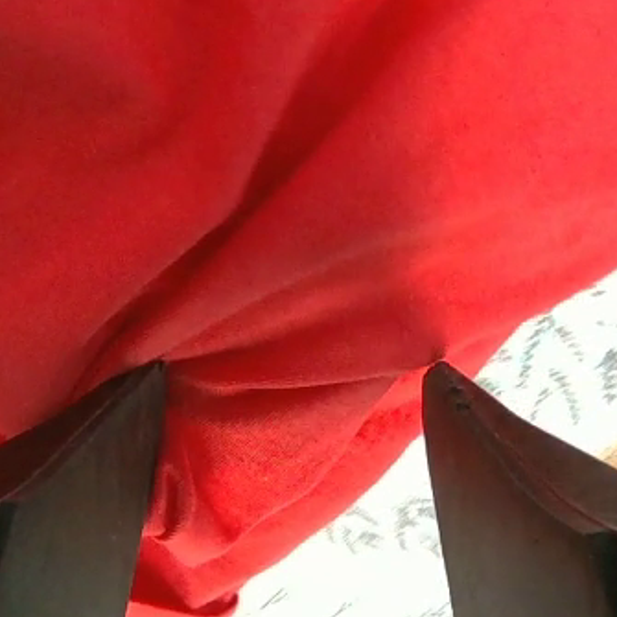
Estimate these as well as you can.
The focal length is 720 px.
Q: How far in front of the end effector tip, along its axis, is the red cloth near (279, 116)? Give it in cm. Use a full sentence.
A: The gripper's remaining advance to be level with the red cloth near (279, 116) is 2.4 cm.
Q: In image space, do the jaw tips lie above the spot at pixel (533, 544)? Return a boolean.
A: True.
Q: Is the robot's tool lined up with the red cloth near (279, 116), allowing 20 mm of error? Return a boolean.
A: False
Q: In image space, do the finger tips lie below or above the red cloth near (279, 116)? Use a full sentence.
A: In the picture, the finger tips are below the red cloth near (279, 116).
